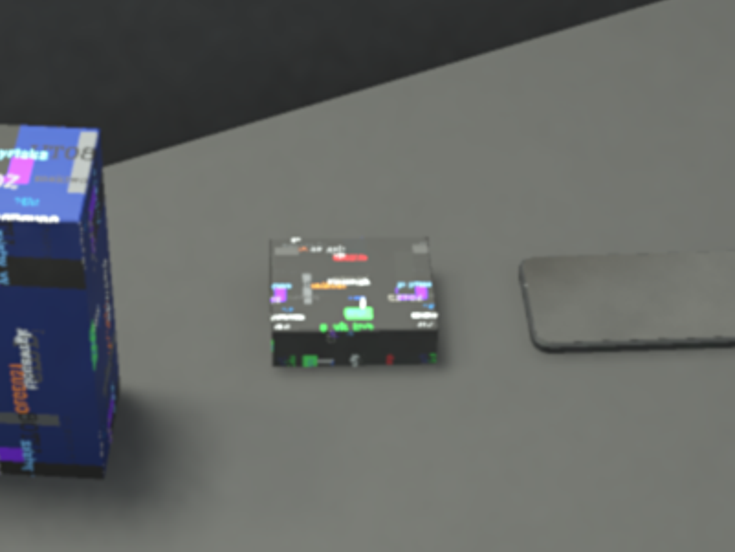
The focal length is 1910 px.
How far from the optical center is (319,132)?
1.124 metres

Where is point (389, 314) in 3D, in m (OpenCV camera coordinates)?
(0.011, 0.020, 0.980)

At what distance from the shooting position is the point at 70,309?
847 mm

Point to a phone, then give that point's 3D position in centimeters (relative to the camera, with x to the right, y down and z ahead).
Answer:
[657, 301], at (15.4, 1.4, 102.1)

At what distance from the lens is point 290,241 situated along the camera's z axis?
1.016 meters

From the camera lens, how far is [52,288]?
0.838 metres

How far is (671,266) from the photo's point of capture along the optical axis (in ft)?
3.413

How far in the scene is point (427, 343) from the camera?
3.220 feet

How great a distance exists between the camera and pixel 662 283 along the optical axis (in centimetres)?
103.1

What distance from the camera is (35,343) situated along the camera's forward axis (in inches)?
34.00

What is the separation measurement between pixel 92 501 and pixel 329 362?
0.480 feet

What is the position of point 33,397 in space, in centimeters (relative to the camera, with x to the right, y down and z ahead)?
(-15.6, 5.7, 88.9)
